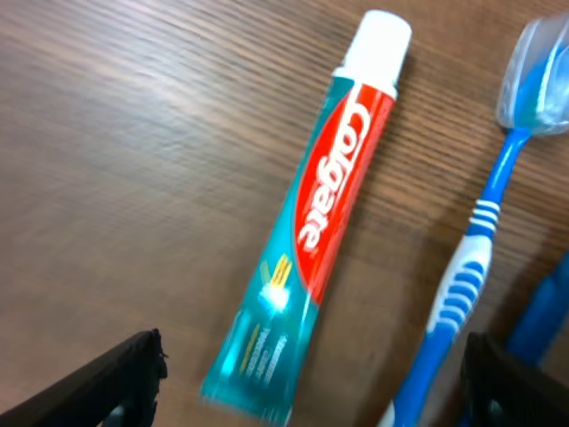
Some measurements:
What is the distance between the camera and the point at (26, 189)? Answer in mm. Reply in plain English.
The estimated depth of the point at (26, 189) from the camera is 148 mm.

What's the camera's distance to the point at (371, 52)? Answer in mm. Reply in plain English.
Looking through the camera, the point at (371, 52) is about 114 mm away.

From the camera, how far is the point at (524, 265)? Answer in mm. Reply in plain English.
From the lens, the point at (524, 265) is about 136 mm away.

